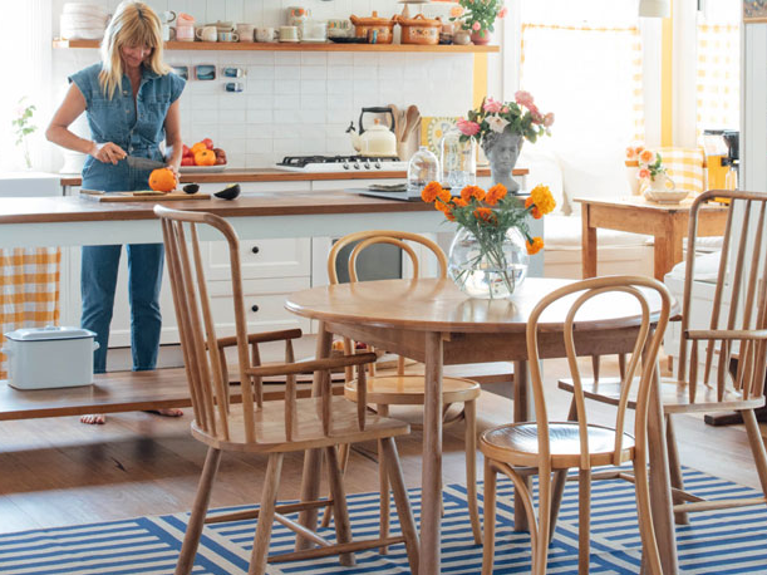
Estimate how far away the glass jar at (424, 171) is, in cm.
530.9
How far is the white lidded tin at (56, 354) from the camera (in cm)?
482.8
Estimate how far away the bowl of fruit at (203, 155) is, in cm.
639.5
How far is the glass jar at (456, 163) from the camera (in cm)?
550.4
